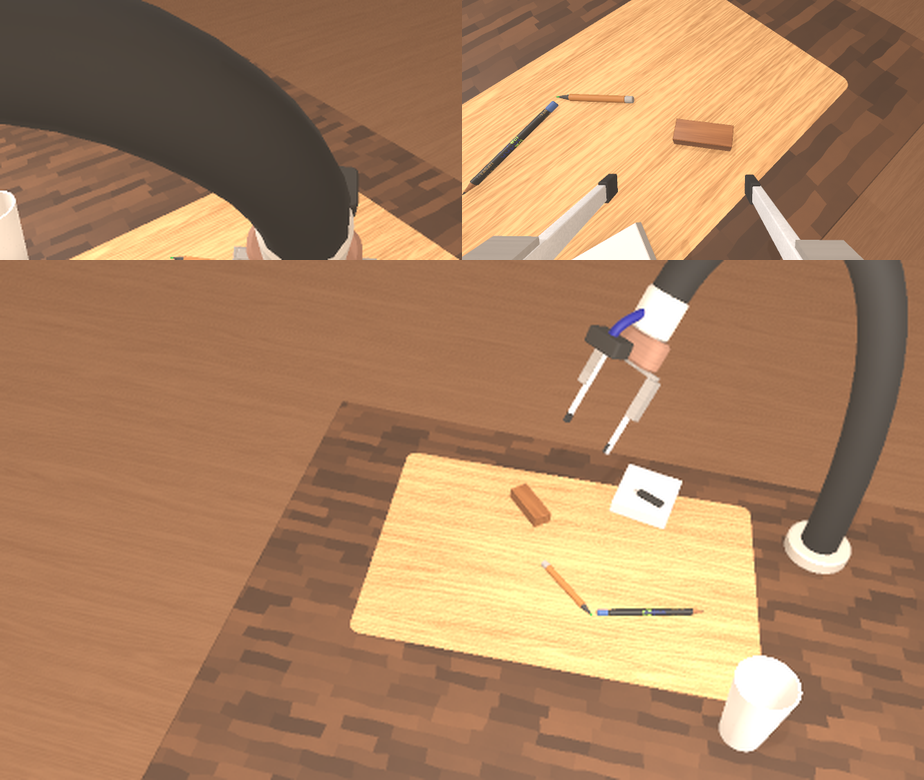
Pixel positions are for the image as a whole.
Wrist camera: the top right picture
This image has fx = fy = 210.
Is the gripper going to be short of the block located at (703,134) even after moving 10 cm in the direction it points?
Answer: yes
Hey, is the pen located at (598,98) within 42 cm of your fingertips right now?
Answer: yes
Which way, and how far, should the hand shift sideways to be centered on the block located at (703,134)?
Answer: right: 1.7 cm
